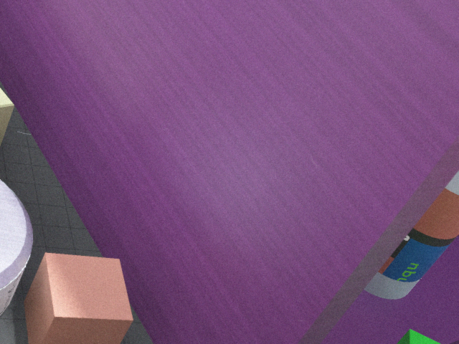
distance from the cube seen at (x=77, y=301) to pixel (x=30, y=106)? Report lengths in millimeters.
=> Roughly 153mm
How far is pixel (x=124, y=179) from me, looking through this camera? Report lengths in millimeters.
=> Roughly 384mm
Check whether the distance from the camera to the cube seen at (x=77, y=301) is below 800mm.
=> Yes
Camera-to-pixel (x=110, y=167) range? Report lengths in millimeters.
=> Roughly 392mm
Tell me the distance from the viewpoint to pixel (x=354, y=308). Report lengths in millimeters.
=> Roughly 430mm
